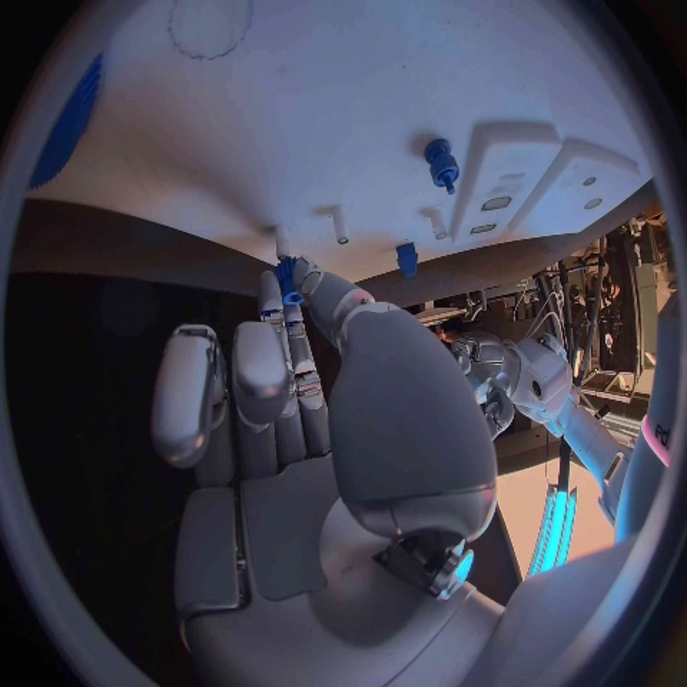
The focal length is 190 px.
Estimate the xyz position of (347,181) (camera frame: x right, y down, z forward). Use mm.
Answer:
(5, -69, 88)

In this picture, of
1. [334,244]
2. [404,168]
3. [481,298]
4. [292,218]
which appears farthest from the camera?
[481,298]

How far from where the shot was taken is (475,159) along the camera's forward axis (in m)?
0.067

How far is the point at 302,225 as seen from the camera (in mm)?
119

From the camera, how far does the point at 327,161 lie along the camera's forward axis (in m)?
0.074

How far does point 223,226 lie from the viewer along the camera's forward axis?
0.314 ft

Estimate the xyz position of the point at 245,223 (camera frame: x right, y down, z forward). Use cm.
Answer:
(-5.6, -5.8, 10.0)

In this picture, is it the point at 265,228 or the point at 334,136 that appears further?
the point at 265,228

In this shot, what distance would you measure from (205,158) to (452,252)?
0.244 metres

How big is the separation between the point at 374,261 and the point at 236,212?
0.149 meters

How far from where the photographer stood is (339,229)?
0.109 metres

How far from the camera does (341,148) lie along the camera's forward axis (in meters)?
0.068

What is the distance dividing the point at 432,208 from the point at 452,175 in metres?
0.053

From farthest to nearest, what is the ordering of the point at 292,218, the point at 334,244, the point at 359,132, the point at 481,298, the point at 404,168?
1. the point at 481,298
2. the point at 334,244
3. the point at 292,218
4. the point at 404,168
5. the point at 359,132

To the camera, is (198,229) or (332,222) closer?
(198,229)

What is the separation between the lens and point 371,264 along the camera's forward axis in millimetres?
209

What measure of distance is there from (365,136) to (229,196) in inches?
2.69

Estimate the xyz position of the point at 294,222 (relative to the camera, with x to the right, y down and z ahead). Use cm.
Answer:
(-2.8, -6.2, 11.3)

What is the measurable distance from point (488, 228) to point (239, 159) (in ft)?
0.618

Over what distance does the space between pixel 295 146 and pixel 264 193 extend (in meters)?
0.029

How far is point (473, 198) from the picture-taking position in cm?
9.3

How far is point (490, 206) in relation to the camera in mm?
100
